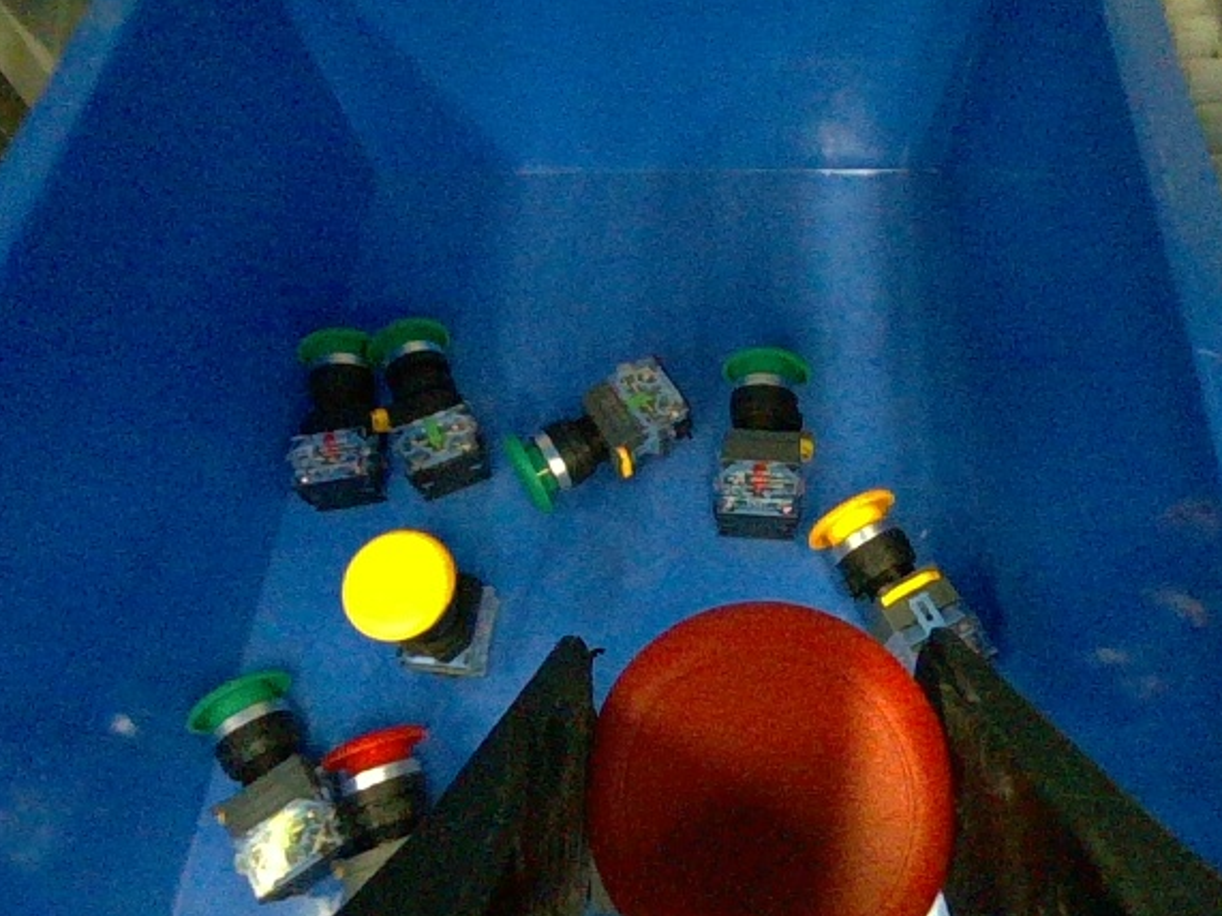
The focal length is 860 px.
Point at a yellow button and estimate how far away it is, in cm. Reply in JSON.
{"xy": [401, 576], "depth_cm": 28.9}
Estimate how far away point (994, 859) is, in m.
0.075
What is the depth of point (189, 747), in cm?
32.4
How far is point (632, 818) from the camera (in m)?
0.083
